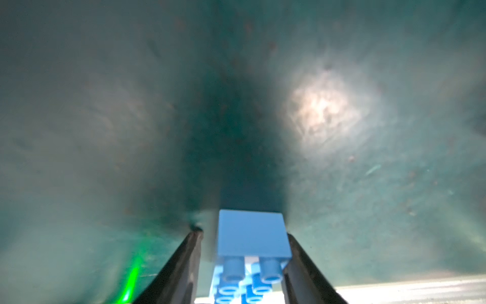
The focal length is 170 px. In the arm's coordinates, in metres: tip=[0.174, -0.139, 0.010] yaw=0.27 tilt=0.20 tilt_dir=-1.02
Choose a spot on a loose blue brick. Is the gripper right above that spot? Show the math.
Loose blue brick: pixel (252, 233)
Where the gripper would land: (240, 236)
Error right in the image ≈ 0.005 m
Error up in the image ≈ 0.025 m
Image right, in the arm's axes = (cos(yaw), sin(yaw)) = (cos(0.27), sin(0.27)) = (0.964, 0.267)
Image up, in the arm's axes = (-sin(yaw), cos(yaw)) = (-0.267, 0.964)
Move = error right × image right + error up × image up = 0.005 × (0.964, 0.267) + 0.025 × (-0.267, 0.964) = (-0.002, 0.025) m
Goal = tip + move = (0.174, -0.139) + (-0.002, 0.025) = (0.172, -0.114) m
Length of the move = √((-0.002)² + 0.025²) = 0.025 m
Lined up (within 0.02 m)? 0.025 ≥ 0.02, so no
